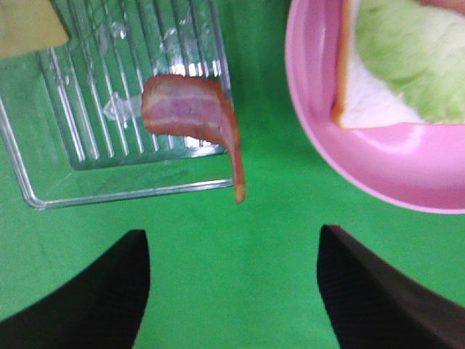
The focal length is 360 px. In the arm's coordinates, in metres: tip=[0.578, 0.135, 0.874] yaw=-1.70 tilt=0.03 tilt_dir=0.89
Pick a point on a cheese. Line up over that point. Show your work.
Cheese: pixel (31, 27)
Spot straight below the gripper: (232, 161)
Offset right in the image ≈ -0.120 m
Offset up in the image ≈ 0.068 m
Image right, in the arm's axes = (cos(yaw), sin(yaw)) = (cos(-1.70), sin(-1.70)) = (-0.129, -0.992)
Image up, in the arm's axes = (-sin(yaw), cos(yaw)) = (0.992, -0.129)
Move = offset right × image right + offset up × image up = -0.120 × (-0.129, -0.992) + 0.068 × (0.992, -0.129) = (0.083, 0.110) m
Goal = tip + move = (0.578, 0.135) + (0.083, 0.110) = (0.661, 0.245) m
Distance to move = √(0.083² + 0.110²) = 0.138 m
Lined up already (within 0.02 m)? 0.138 ≥ 0.02, so no
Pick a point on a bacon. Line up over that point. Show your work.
Bacon: pixel (182, 105)
Spot straight below the gripper: (232, 161)
Offset right in the image ≈ -0.035 m
Offset up in the image ≈ 0.022 m
Image right, in the arm's axes = (cos(yaw), sin(yaw)) = (cos(-1.70), sin(-1.70)) = (-0.129, -0.992)
Image up, in the arm's axes = (-sin(yaw), cos(yaw)) = (0.992, -0.129)
Move = offset right × image right + offset up × image up = -0.035 × (-0.129, -0.992) + 0.022 × (0.992, -0.129) = (0.026, 0.032) m
Goal = tip + move = (0.578, 0.135) + (0.026, 0.032) = (0.604, 0.167) m
Distance to move = √(0.026² + 0.032²) = 0.041 m
Lined up already (within 0.02 m)? 0.041 ≥ 0.02, so no
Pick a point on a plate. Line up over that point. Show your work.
Plate: pixel (409, 165)
Spot straight below the gripper: (232, 161)
Offset right in the image ≈ 0.121 m
Offset up in the image ≈ -0.014 m
Image right, in the arm's axes = (cos(yaw), sin(yaw)) = (cos(-1.70), sin(-1.70)) = (-0.129, -0.992)
Image up, in the arm's axes = (-sin(yaw), cos(yaw)) = (0.992, -0.129)
Move = offset right × image right + offset up × image up = 0.121 × (-0.129, -0.992) + (-0.014) × (0.992, -0.129) = (-0.029, -0.118) m
Goal = tip + move = (0.578, 0.135) + (-0.029, -0.118) = (0.549, 0.017) m
Distance to move = √((-0.029)² + (-0.118)²) = 0.122 m
Lined up already (within 0.02 m)? 0.122 ≥ 0.02, so no
